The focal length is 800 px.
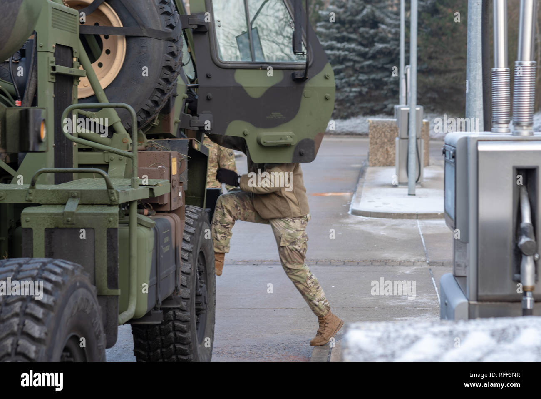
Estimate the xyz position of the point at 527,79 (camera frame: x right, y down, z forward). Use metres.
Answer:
(1.08, -0.50, 3.35)

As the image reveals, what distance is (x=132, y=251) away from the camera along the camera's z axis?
345 cm

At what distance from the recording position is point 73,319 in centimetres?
277

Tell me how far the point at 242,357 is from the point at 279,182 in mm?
1230

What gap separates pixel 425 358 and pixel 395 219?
32.1 feet

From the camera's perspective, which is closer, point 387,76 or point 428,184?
point 428,184

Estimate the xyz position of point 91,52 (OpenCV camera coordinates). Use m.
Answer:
(-0.98, -0.80, 4.39)

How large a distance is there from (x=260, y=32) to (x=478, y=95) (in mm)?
3178

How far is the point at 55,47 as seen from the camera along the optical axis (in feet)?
12.7

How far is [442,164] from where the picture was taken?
2269cm

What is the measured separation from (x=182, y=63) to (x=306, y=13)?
3.95 ft

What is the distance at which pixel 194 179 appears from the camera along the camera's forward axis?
6.29m

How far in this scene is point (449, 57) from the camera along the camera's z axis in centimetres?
4369

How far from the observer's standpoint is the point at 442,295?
3744 millimetres

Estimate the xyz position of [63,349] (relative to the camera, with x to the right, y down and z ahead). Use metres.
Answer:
(-0.71, 0.52, 2.78)

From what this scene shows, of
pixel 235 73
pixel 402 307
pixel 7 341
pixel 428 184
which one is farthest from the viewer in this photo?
pixel 428 184

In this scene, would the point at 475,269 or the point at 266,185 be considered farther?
the point at 266,185

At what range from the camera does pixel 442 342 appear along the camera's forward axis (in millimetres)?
2693

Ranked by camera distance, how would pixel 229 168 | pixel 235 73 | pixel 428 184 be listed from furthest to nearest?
pixel 428 184 > pixel 229 168 > pixel 235 73

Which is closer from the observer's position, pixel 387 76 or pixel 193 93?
pixel 193 93

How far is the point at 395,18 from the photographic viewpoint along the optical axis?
4212 centimetres

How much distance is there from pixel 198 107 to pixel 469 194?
2.64m

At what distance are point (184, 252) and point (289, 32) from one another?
1949 mm
